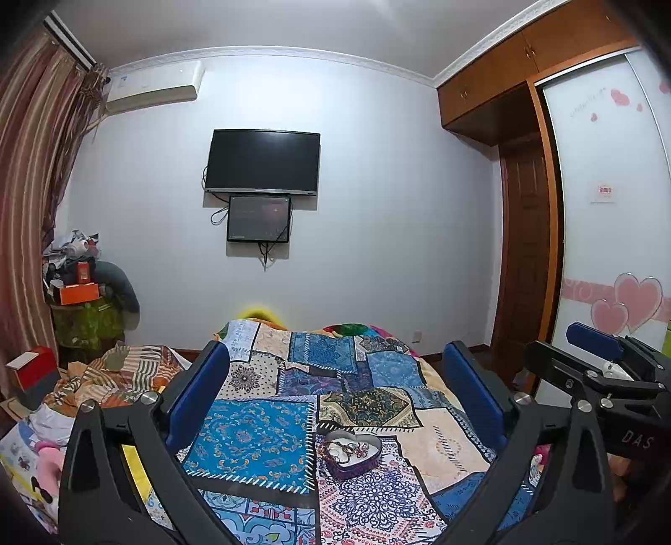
The surface at (289, 246) or the surface at (470, 454): which one is farther away from the camera?

The surface at (289, 246), I'd say.

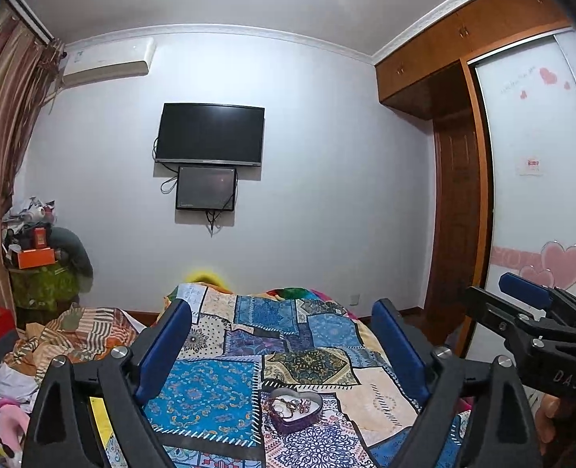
The surface at (100, 257) or the surface at (297, 68): which one is farther away from the camera?

The surface at (297, 68), I'd say.

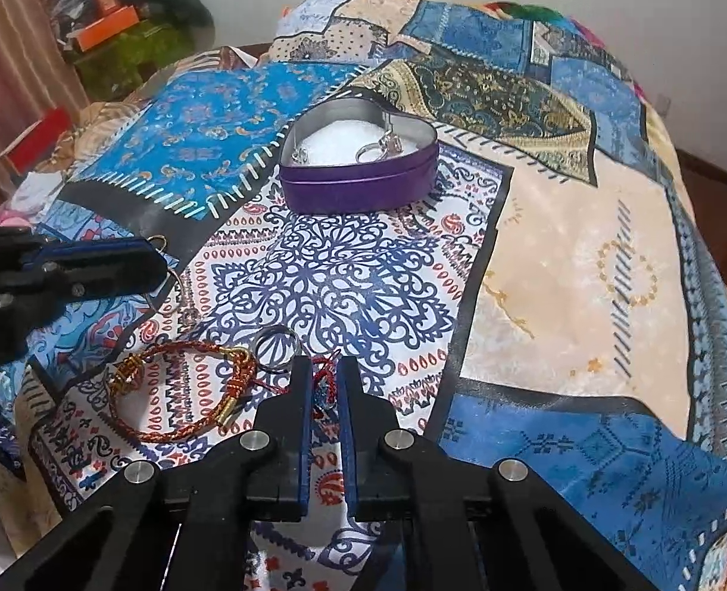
The surface at (320, 21) or the surface at (45, 257): which one is farther away from the camera?

The surface at (320, 21), I'd say.

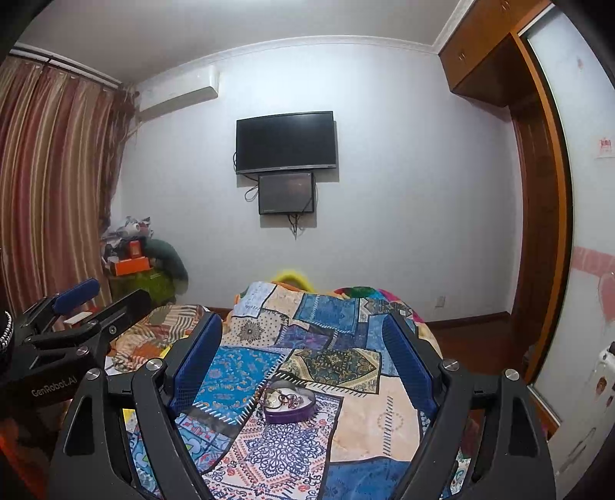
The surface at (420, 430) or the surface at (343, 275): which one is farther away from the camera?

The surface at (343, 275), I'd say.

